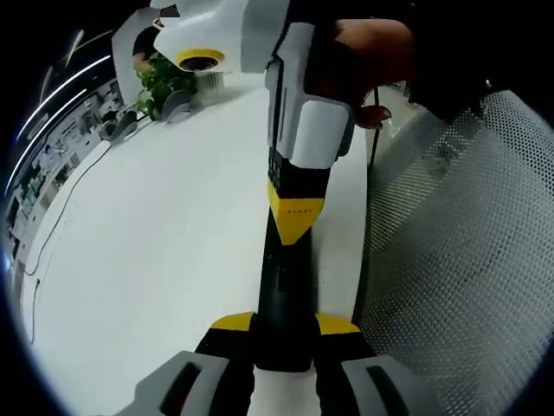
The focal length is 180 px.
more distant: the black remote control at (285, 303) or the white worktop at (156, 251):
the white worktop
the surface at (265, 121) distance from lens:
0.317 m
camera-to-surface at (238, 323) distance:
0.087 m
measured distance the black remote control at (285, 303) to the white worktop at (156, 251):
0.142 m
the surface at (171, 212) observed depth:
0.183 m
